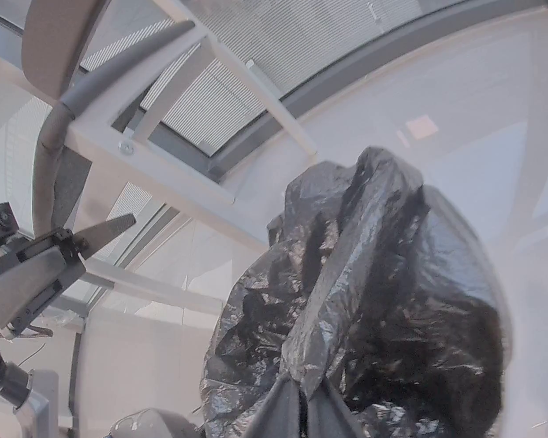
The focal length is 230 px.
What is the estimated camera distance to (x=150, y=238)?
1.255 metres

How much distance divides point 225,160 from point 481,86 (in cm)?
83.0

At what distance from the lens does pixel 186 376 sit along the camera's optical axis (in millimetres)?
562

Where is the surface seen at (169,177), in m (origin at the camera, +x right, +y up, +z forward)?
(-0.102, 0.042, 0.214)

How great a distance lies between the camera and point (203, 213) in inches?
9.51

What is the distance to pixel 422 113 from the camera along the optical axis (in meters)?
0.437

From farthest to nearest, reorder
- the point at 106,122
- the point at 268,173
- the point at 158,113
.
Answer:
the point at 268,173
the point at 158,113
the point at 106,122

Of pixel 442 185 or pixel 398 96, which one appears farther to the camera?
pixel 398 96

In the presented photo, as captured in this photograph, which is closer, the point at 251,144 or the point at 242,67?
the point at 242,67

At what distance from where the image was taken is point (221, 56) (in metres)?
0.419

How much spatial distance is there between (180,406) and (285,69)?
110.1cm

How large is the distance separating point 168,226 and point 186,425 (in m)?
1.043

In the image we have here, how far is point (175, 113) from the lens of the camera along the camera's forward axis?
79.6cm

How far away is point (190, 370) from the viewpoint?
0.561 metres

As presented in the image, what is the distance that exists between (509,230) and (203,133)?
947 millimetres

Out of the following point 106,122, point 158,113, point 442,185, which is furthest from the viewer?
point 158,113

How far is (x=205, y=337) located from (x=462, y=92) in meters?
0.904

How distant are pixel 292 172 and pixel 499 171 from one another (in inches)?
19.48

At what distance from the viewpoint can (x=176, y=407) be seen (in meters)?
0.531

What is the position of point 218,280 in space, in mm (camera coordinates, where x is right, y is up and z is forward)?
(-167, -180, 660)

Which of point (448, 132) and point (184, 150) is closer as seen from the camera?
point (448, 132)

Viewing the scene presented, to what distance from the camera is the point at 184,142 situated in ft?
2.925

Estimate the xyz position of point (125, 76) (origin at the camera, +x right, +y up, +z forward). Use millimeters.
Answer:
(-155, 151, 200)
